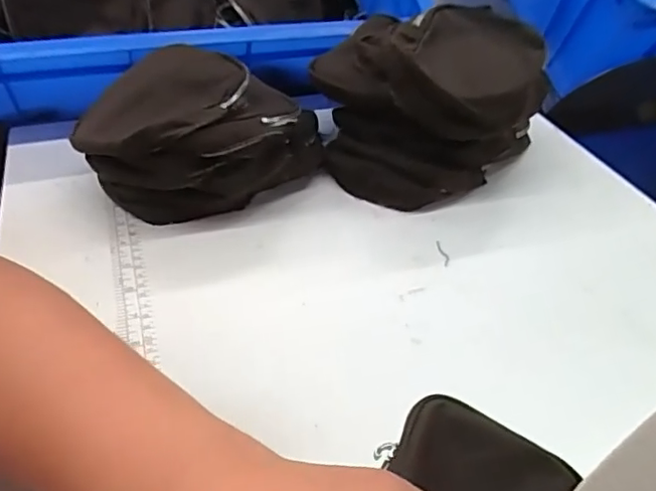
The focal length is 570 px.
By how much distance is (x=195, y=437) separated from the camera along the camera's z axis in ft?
0.737

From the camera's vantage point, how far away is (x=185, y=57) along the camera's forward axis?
496 mm

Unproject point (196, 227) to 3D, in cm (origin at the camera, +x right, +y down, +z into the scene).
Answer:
(-10.3, -1.4, 45.0)

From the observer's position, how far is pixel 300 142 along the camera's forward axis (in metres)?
0.505

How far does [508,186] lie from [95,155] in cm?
34.9

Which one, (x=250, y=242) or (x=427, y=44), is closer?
(x=250, y=242)

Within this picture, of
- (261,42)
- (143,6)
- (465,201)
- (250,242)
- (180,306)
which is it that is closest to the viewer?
(180,306)

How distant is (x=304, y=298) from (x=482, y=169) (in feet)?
0.724

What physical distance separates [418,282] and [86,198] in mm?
277

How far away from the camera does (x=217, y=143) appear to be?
16.59 inches

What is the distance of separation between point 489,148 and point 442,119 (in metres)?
0.052

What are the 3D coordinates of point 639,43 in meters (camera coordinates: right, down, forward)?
(0.415, -0.269, 0.766)

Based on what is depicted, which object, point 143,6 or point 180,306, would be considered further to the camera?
point 143,6

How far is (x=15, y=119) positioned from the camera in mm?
571

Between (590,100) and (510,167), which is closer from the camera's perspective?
(510,167)

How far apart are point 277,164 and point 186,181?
7.5 centimetres

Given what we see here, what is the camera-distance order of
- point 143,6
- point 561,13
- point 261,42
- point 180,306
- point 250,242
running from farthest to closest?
point 561,13 → point 143,6 → point 261,42 → point 250,242 → point 180,306

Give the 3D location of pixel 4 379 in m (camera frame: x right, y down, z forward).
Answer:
(-0.139, 0.058, 0.246)

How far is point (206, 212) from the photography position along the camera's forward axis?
449mm

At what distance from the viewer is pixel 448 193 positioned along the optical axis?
483mm

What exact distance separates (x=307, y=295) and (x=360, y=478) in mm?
200

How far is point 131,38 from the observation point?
0.514 m

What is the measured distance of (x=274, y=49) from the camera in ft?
1.913
